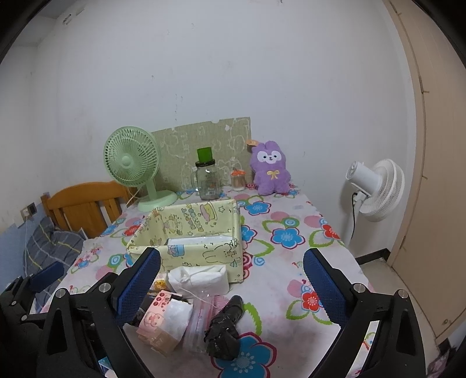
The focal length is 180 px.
Operator: How much jaw opening does the purple plush rabbit @ (272,177) require, in m?
Robot: 0.116
Operator: Not the pixel distance, the real one: how far is the purple plush rabbit @ (272,177) from the wooden headboard @ (80,194), in m?
Robot: 1.028
Operator: Need to know the nearer one: the green desk fan @ (131,155) or the purple plush rabbit @ (272,177).
Robot: green desk fan
